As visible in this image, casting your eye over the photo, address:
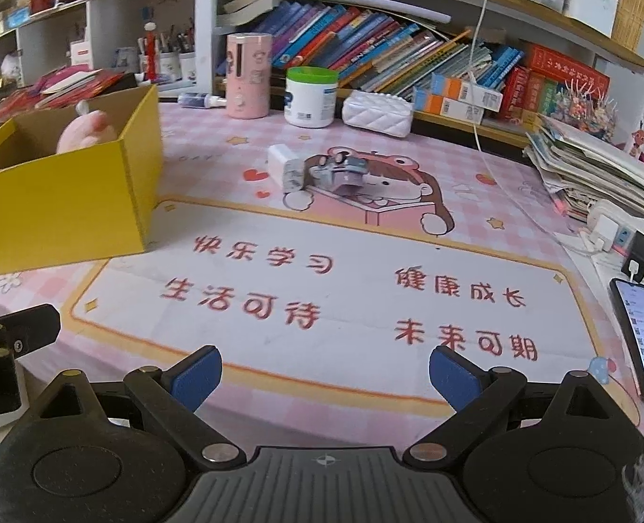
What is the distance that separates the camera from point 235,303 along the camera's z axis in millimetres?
291

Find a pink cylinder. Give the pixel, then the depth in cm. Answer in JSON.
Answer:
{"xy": [249, 77], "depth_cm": 57.6}

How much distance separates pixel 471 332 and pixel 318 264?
15.5 centimetres

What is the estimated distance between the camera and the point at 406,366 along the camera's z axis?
25.9cm

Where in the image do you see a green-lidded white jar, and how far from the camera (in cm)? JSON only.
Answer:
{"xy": [310, 96], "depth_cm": 57.0}

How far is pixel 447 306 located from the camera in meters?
0.31

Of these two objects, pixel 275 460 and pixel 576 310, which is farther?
pixel 576 310

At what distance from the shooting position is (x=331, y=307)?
29.8 centimetres

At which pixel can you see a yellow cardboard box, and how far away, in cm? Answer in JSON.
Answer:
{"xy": [52, 207], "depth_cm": 25.5}

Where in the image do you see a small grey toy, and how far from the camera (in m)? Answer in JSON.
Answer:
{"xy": [341, 174], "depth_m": 0.406}

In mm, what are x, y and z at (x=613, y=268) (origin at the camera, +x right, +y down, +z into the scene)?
(413, 9, 375)

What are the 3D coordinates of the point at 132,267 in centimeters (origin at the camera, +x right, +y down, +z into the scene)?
(-18.4, 0.6, 30.8)

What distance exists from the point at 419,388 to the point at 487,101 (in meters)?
0.62

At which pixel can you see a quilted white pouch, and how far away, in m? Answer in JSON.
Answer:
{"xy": [377, 112], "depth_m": 0.587}

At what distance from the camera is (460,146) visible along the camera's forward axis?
2.102 feet

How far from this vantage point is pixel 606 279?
35.8cm

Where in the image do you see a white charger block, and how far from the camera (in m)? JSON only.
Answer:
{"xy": [284, 167], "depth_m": 0.405}

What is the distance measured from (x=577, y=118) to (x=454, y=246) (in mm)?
525

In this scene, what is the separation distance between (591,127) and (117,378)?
2.989 ft

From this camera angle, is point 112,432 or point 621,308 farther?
point 621,308

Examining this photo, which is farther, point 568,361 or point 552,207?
point 552,207

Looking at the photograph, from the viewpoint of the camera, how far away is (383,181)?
0.48 metres

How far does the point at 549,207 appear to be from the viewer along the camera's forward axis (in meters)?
0.50
